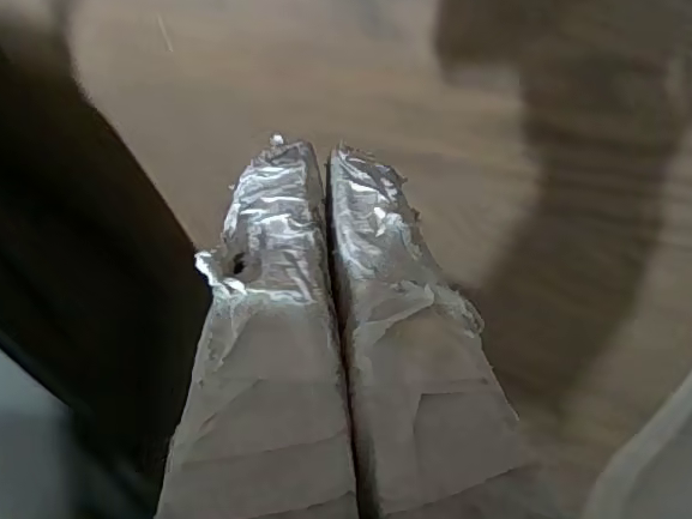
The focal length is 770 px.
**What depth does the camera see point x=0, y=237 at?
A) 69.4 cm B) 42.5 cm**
B

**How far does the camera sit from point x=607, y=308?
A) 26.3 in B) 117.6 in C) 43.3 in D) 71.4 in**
A

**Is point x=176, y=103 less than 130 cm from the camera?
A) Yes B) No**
A

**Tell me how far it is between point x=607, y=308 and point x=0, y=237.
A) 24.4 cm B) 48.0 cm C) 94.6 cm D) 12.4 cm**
B

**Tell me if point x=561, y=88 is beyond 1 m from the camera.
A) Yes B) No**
B

